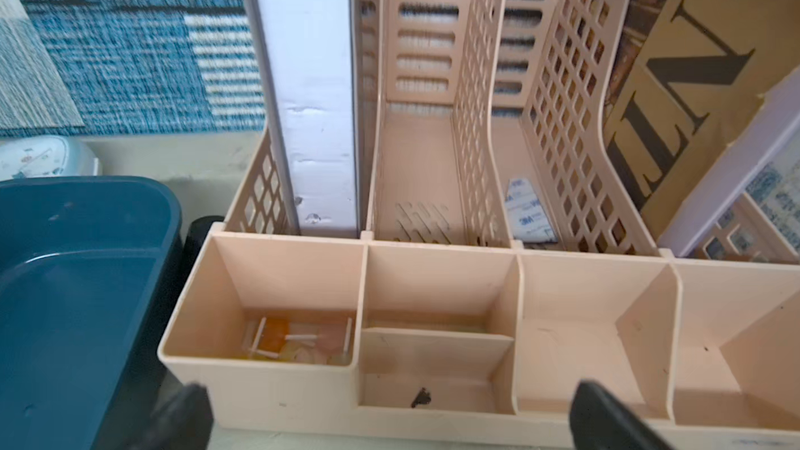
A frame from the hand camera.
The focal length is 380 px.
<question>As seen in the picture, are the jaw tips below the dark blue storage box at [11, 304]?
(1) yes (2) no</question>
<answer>(1) yes</answer>
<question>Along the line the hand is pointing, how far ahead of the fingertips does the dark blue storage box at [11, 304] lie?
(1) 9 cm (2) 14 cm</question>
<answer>(2) 14 cm</answer>
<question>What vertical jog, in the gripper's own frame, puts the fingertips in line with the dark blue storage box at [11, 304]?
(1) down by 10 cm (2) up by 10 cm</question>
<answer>(1) down by 10 cm</answer>
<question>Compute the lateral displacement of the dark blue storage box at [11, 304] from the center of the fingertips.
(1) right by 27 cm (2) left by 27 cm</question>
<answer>(2) left by 27 cm</answer>
